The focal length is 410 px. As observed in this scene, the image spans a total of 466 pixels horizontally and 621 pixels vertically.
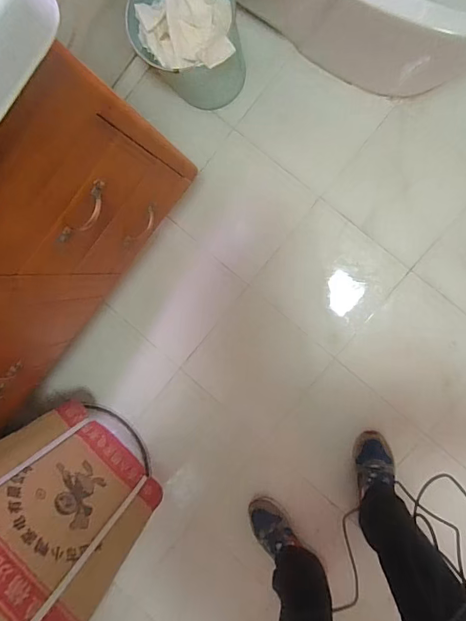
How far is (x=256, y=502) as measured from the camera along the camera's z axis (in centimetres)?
112.5

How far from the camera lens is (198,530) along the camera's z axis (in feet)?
3.911

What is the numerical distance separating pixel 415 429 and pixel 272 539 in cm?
46.4

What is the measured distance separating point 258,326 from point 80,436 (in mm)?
507

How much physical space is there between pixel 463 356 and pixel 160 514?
0.912 m

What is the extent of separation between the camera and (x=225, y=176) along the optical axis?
1.086 metres

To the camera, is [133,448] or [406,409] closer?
[406,409]

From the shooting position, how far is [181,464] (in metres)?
1.190

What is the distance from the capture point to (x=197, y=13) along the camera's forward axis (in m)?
0.784

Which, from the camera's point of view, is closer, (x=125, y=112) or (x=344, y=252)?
(x=125, y=112)

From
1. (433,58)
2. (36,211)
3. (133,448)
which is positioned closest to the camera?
(36,211)

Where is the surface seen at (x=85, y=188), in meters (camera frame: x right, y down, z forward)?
(-0.194, -0.163, 0.537)

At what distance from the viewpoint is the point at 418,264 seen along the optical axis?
3.294ft

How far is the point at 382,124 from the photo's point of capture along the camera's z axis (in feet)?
3.254

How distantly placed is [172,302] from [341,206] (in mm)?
530

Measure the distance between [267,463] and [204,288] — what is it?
518mm

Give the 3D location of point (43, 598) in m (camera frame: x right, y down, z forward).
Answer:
(-0.284, 0.433, 0.670)

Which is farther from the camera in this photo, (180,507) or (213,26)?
(180,507)

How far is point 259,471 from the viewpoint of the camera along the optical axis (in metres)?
1.177

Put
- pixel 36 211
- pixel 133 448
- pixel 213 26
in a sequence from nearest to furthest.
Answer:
pixel 36 211, pixel 213 26, pixel 133 448

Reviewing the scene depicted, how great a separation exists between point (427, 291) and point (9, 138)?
95.3cm

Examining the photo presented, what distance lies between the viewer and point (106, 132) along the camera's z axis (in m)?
0.496

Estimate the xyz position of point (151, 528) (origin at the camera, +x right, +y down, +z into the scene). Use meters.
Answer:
(-0.216, 0.587, 1.170)
